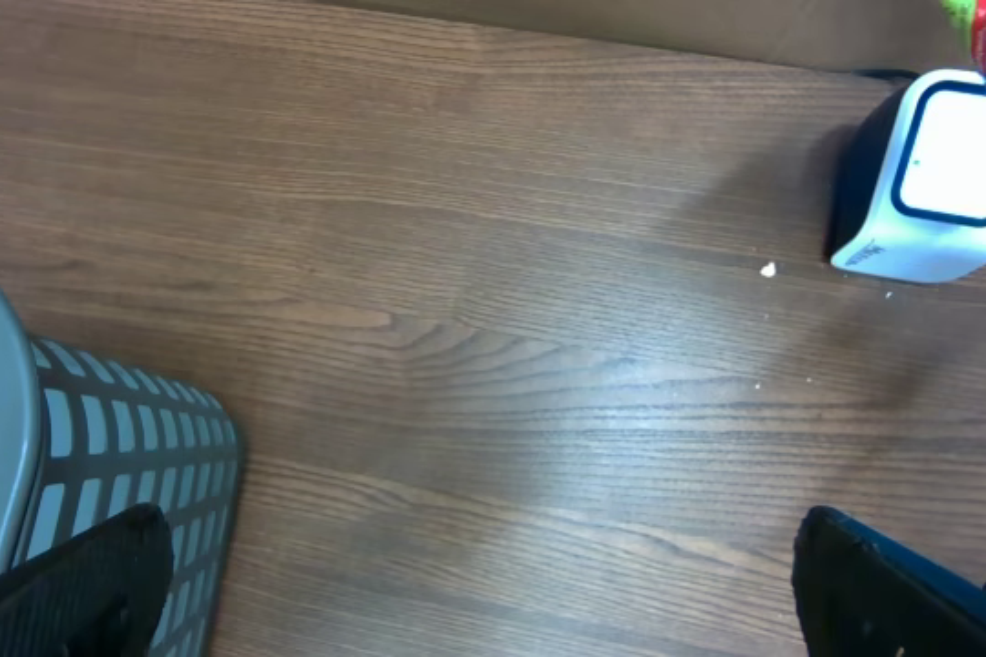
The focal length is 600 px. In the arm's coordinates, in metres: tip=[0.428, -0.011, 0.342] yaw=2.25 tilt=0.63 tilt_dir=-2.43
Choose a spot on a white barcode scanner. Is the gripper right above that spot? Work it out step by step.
White barcode scanner: pixel (939, 156)
Going straight down, the gripper lands at: (482, 456)
Error right in the picture ≈ 0.294 m
Error up in the picture ≈ 0.196 m
Picture right, in the arm's axes = (cos(yaw), sin(yaw)) = (cos(2.25), sin(2.25)) = (-0.628, 0.778)
Picture up, in the arm's axes = (-sin(yaw), cos(yaw)) = (-0.778, -0.628)
Move = error right × picture right + error up × picture up = 0.294 × (-0.628, 0.778) + 0.196 × (-0.778, -0.628) = (-0.337, 0.106) m
New position = tip + move = (0.428, -0.011) + (-0.337, 0.106) = (0.091, 0.095) m
Distance to move = √((-0.337)² + 0.106²) = 0.353 m
Lined up (within 0.02 m)? 0.353 ≥ 0.02, so no
